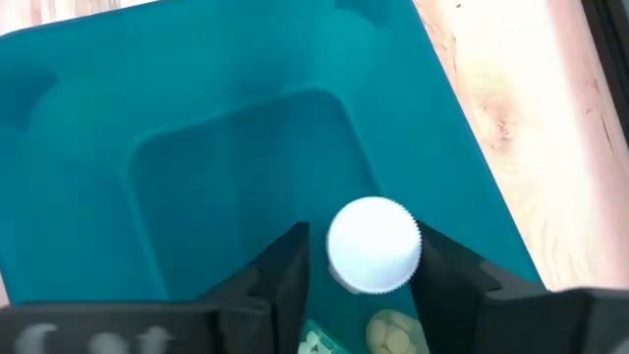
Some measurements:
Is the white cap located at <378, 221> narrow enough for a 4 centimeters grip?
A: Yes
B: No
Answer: A
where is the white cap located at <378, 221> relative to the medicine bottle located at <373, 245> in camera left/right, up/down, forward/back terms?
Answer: 0.2 centimeters right, 0.6 centimeters up, 0.2 centimeters forward
